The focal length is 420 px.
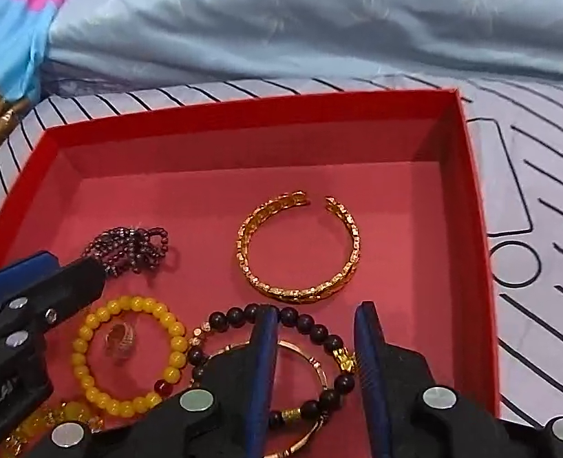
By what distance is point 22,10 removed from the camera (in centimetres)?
38.9

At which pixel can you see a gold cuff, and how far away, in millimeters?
(298, 247), 200 millimeters

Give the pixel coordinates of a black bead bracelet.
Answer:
(303, 322)

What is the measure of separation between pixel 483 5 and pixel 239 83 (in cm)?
19.2

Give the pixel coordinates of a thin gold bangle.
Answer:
[313, 429]

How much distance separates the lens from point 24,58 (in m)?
0.37

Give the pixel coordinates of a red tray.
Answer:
(473, 233)

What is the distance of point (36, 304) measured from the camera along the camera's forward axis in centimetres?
12.9

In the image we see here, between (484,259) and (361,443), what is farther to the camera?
(361,443)

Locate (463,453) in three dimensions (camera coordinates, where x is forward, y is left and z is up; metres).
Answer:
(0.060, -0.030, -0.038)

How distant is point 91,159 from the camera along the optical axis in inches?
9.75

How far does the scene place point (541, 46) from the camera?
0.27 meters

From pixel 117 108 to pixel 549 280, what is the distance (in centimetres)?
30.9

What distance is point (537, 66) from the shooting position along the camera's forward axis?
281mm

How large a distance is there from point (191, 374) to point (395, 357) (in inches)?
4.33

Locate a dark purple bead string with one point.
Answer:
(128,249)

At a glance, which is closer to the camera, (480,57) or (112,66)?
(480,57)

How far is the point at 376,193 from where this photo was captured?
8.09 inches

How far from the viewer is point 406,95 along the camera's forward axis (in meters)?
0.18

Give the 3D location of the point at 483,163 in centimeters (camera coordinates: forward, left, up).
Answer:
(20.1, -10.4, 3.3)

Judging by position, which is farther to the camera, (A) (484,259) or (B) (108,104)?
(B) (108,104)

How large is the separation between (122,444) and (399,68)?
335 millimetres
